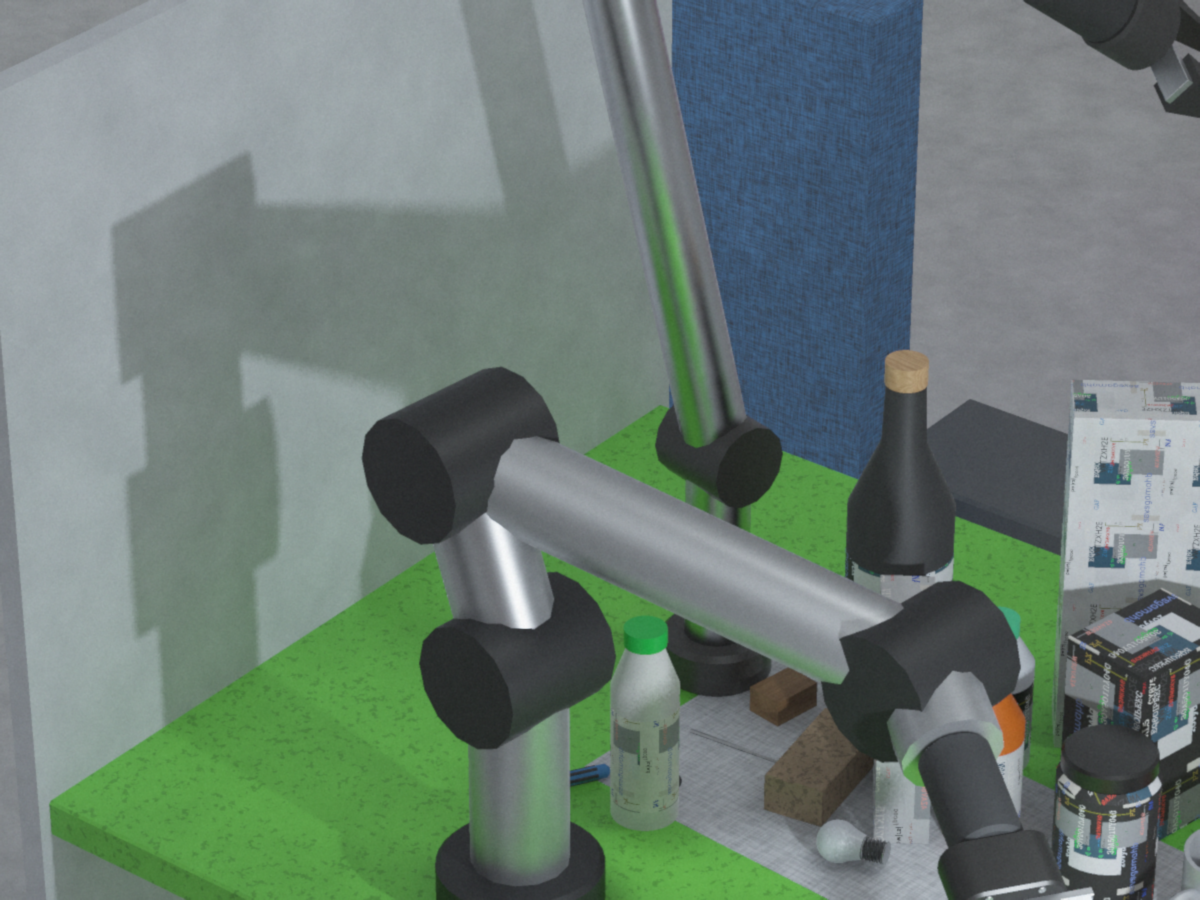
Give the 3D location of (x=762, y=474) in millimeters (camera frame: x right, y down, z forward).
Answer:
(116, 17, 3094)

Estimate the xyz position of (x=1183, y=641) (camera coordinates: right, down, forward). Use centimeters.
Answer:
(39.7, 13.0, 295.7)

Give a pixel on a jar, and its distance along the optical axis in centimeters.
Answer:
[1108,812], 287.3 centimeters

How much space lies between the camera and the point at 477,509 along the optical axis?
2784 millimetres

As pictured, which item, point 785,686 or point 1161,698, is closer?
point 1161,698

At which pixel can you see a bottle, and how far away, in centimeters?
[644, 729], 297.9 centimeters

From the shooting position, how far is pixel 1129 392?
300.4cm

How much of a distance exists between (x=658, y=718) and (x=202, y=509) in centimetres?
37.1

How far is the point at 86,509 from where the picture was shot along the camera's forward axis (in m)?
2.986

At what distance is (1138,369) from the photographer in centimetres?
527.9

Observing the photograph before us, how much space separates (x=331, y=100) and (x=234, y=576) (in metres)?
0.356

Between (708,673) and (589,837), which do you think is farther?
(708,673)

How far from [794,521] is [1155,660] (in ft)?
1.659

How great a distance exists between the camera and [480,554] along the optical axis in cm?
280.2

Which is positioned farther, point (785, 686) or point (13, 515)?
point (785, 686)

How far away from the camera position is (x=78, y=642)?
3.025 m

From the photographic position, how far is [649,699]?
116.86 inches

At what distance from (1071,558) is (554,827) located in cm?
42.2

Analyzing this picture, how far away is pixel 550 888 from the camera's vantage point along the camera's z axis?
2.905 metres
